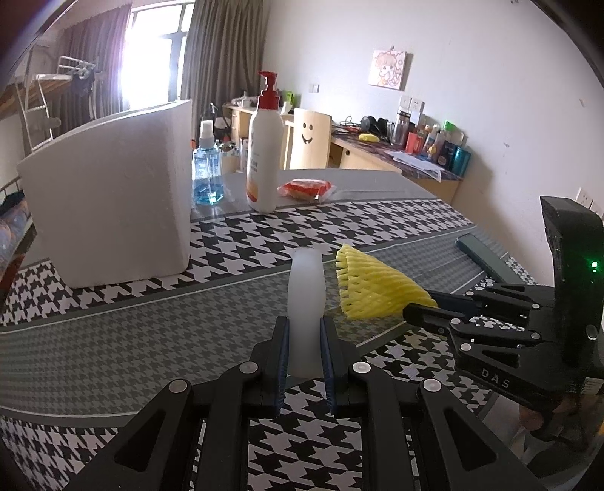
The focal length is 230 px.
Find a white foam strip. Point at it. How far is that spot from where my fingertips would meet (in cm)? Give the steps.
Where the fingertips would meet: at (303, 323), depth ≈ 13.1 cm
White foam strip: at (307, 298), depth ≈ 12.3 cm
Forward = object depth − fingertip depth = 12.3 − 13.1 = -0.8 cm
Right of the fingertips ≈ 0.2 cm
Down from the fingertips ≈ -1.6 cm
Distance = √(forward² + right² + down²) = √((-0.8)² + 0.2² + (-1.6)²) = 1.8 cm
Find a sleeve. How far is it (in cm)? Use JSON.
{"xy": [370, 291], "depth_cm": 16.8}
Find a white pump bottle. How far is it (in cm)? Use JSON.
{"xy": [264, 150], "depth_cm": 26.6}
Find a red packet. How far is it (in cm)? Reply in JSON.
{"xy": [305, 187], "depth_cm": 36.0}
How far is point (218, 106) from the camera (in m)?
2.693
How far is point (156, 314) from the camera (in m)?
0.175
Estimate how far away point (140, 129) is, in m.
0.113
